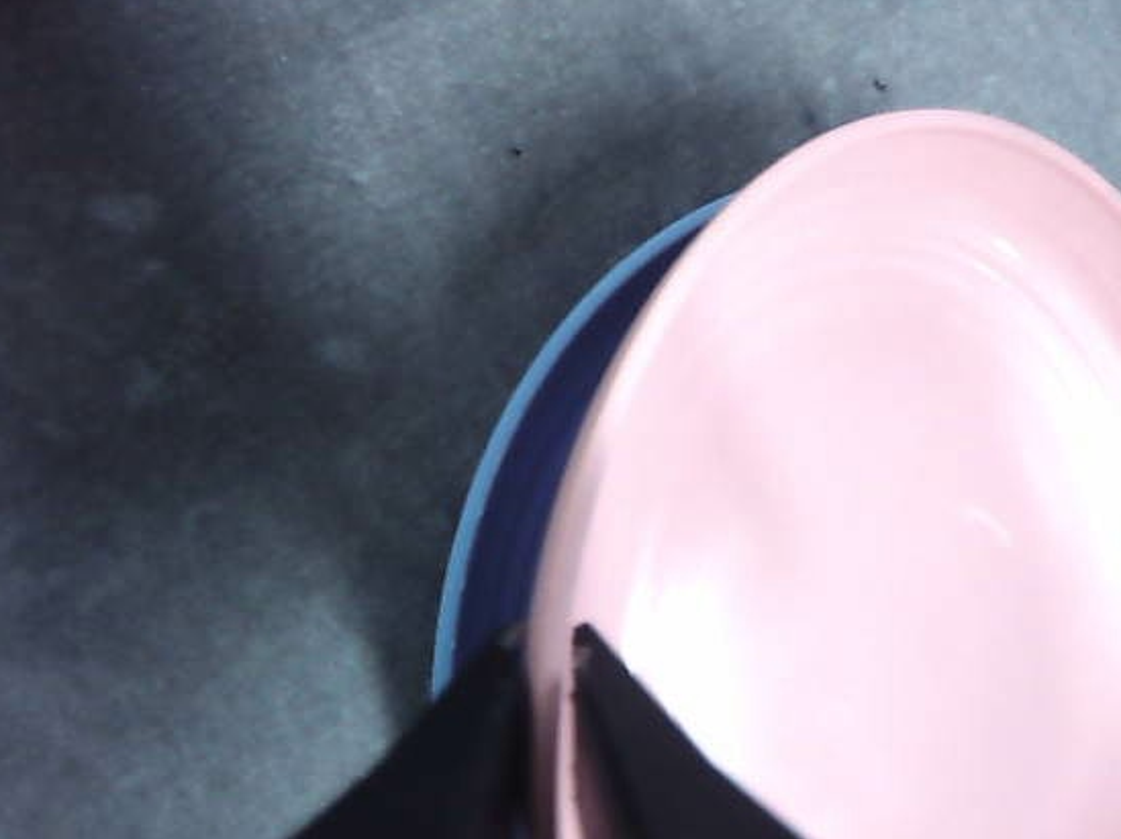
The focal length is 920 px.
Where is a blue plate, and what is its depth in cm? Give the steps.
Position in the image: (515, 495)
Opposite edges: (433, 674), (649, 239)
Size in pixels = √((649 - 433)² + (674 - 239)²) = 486 px
Physical size ≈ 9.5 cm
Distance = focal length × physical size / size in pixels = 920 × 9.5 / 486 = 18.0 cm
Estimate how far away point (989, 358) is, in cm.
19.3
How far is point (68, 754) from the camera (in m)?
0.156
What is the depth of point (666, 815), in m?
0.078
